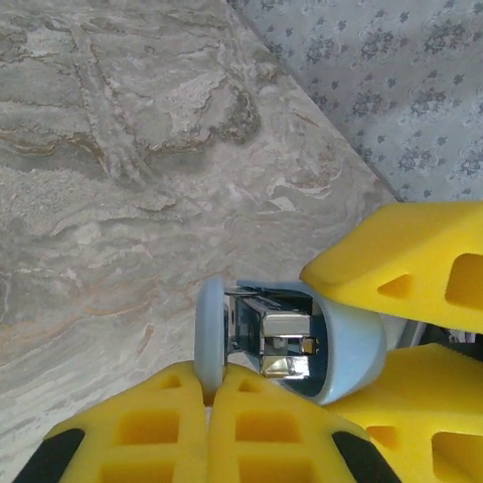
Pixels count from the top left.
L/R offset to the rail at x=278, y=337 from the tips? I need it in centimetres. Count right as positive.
1.5

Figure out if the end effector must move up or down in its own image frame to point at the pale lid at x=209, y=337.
up

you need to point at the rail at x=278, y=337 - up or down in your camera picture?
up

